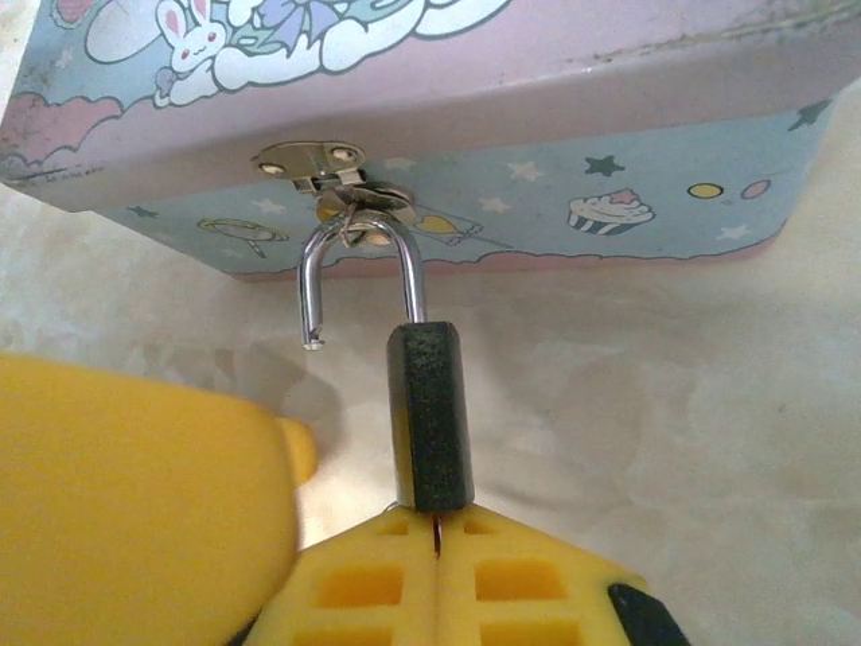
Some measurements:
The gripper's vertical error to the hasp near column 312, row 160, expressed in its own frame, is 5.8 cm up.
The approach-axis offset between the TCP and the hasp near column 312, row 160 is 3.1 cm.
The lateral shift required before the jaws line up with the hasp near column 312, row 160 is 2.2 cm left.
